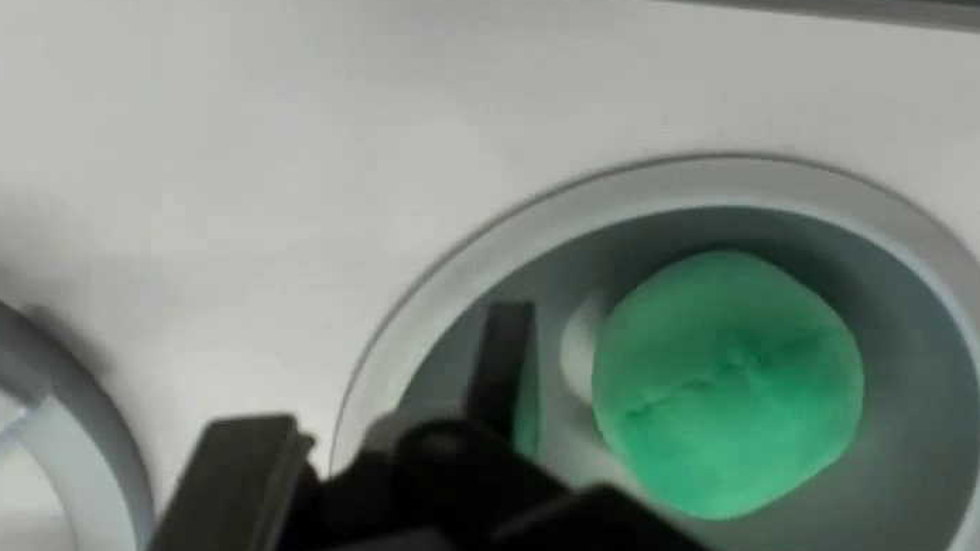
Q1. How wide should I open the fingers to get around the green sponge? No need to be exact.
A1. Probably around 6cm.

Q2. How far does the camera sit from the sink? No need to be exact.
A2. I'd say 21cm.

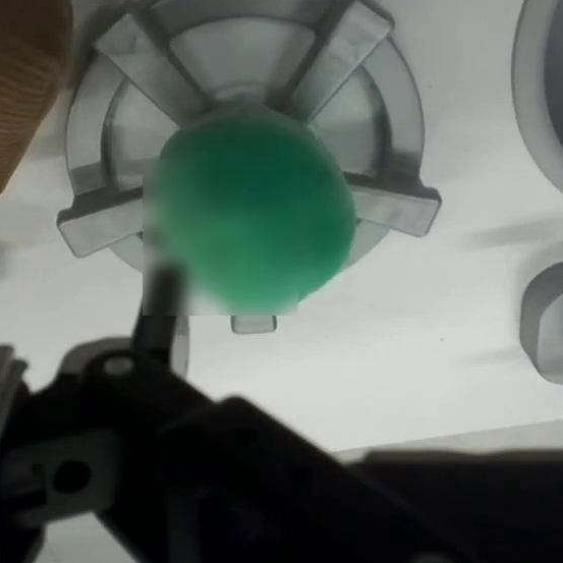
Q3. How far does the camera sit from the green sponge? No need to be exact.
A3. I'd say 20cm.

